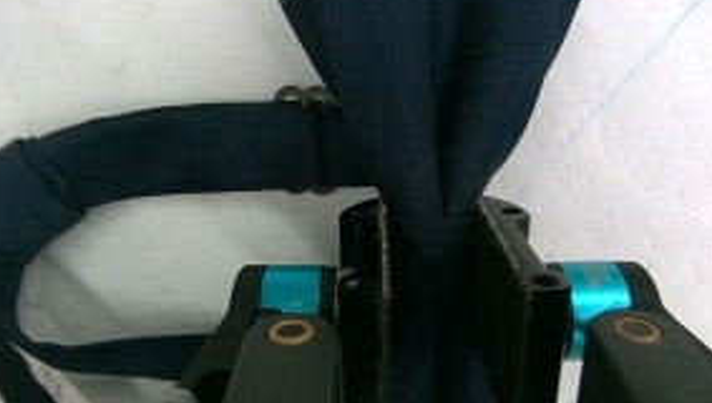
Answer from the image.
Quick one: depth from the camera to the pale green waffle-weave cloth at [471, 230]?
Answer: There isn't a pale green waffle-weave cloth in this view.
